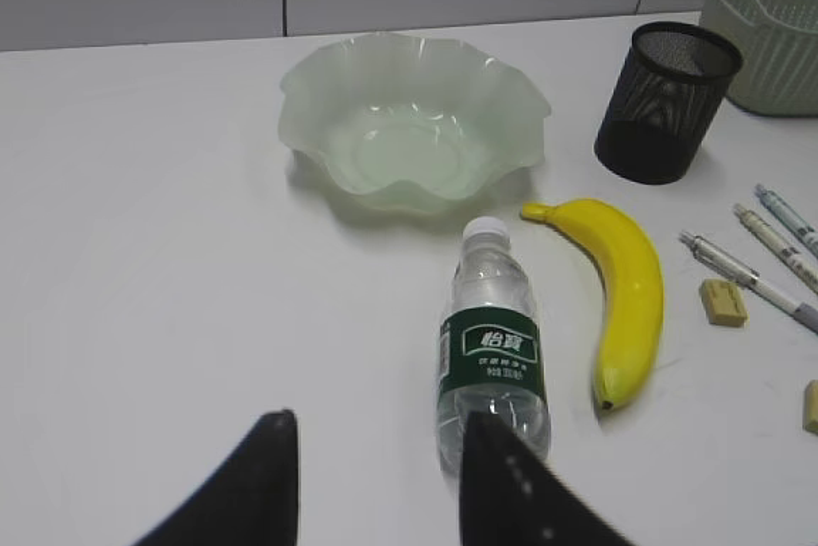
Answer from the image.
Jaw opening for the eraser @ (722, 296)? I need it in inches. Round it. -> 1 inch
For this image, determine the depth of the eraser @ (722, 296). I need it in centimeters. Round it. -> 47 centimeters
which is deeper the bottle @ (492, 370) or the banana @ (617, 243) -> the banana
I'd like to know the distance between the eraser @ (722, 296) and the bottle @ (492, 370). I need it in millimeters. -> 208 millimeters
